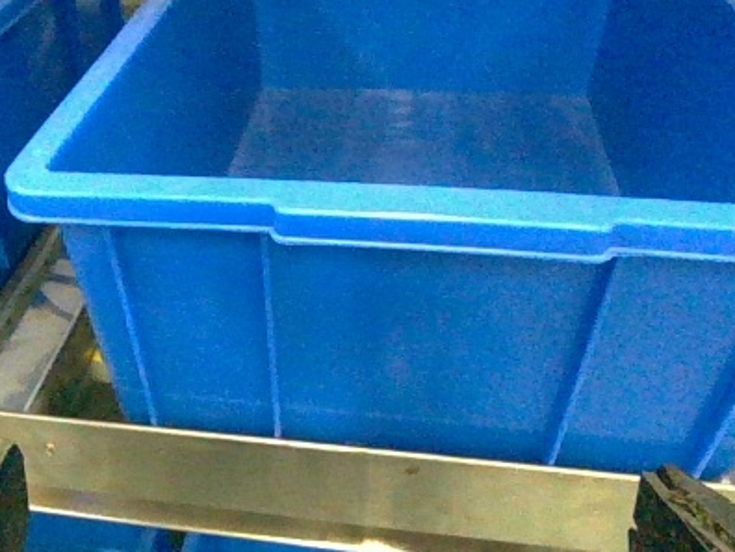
Measured along the approach axis, the fingertips are short of the blue bin at (307, 253) by 20.2 centimetres.
